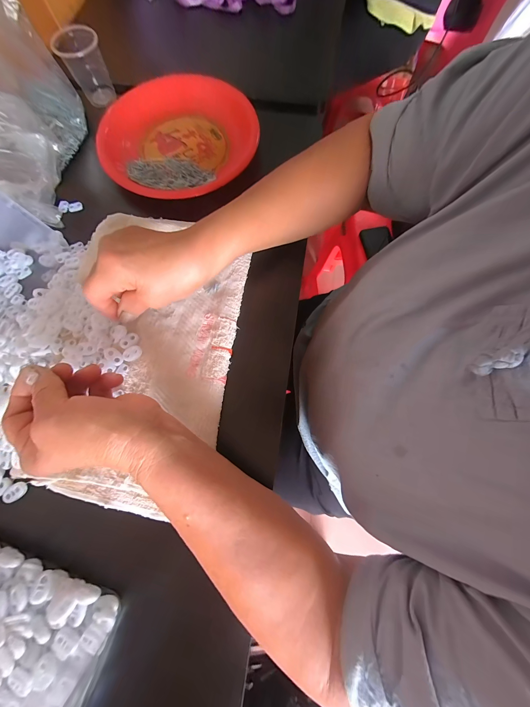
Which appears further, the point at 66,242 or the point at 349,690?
the point at 66,242

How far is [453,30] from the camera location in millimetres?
1071

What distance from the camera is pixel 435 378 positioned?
181 mm

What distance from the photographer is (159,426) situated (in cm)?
19.6

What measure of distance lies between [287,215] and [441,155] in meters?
0.132

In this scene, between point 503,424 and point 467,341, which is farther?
point 467,341

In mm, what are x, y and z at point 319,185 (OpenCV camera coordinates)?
(56, -174, 254)

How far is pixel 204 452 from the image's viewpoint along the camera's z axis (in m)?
0.213

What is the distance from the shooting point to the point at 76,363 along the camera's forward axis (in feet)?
0.894

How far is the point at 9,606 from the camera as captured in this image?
0.214m

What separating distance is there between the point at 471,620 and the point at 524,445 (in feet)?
0.350

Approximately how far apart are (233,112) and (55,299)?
369 mm

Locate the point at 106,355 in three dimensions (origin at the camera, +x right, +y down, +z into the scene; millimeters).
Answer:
(-180, 2, 279)

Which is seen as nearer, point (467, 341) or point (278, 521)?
point (467, 341)

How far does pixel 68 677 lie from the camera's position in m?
0.204

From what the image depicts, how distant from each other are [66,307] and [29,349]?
0.058m

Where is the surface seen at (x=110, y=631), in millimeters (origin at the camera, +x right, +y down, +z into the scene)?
(-139, 250, 221)

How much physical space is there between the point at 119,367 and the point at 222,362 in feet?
0.392

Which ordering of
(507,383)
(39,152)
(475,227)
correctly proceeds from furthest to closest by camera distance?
(39,152)
(475,227)
(507,383)

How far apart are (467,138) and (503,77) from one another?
3.3cm

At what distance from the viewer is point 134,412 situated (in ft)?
0.630

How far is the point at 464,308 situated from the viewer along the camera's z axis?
6.77 inches

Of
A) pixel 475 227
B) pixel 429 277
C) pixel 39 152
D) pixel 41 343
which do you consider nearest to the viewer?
pixel 475 227
